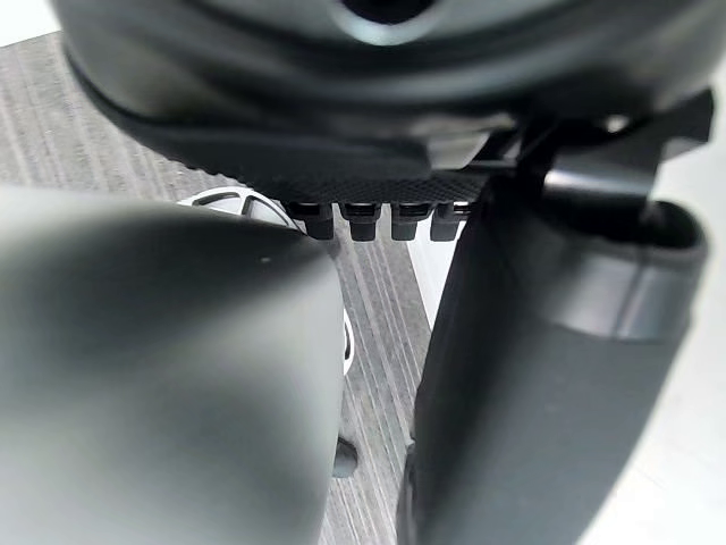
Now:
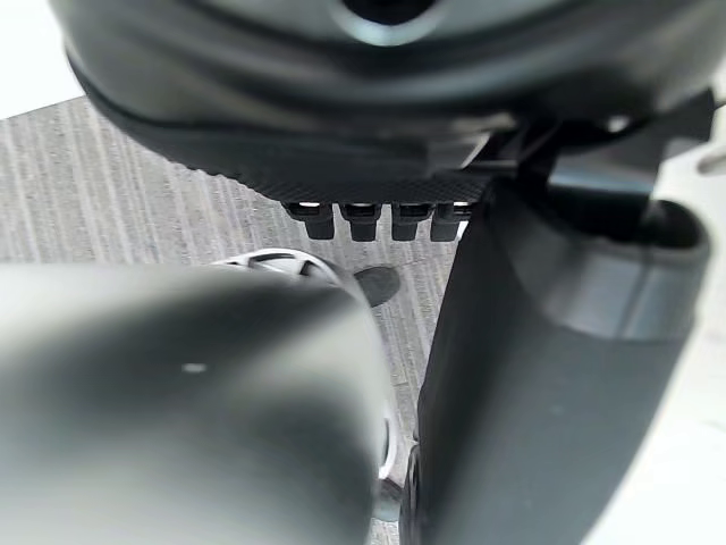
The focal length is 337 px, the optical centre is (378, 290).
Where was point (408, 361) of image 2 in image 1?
[352, 320]
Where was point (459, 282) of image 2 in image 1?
on the gripper
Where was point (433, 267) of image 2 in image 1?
hidden
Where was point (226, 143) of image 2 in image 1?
on the gripper
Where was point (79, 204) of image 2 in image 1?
out of view
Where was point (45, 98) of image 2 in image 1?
out of view
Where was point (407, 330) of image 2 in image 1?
[350, 290]
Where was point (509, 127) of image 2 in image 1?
on the gripper
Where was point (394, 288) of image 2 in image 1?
[333, 249]
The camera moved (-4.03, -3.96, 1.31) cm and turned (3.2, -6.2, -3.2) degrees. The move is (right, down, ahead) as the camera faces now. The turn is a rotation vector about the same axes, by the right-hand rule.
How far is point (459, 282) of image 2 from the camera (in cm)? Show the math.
Match in image 1: it moves with the camera, so can't triangulate
Estimated depth ≈ 6.4 cm
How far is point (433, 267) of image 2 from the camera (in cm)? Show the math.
Match in image 1: hidden, so can't triangulate
Estimated depth ≈ 62.4 cm
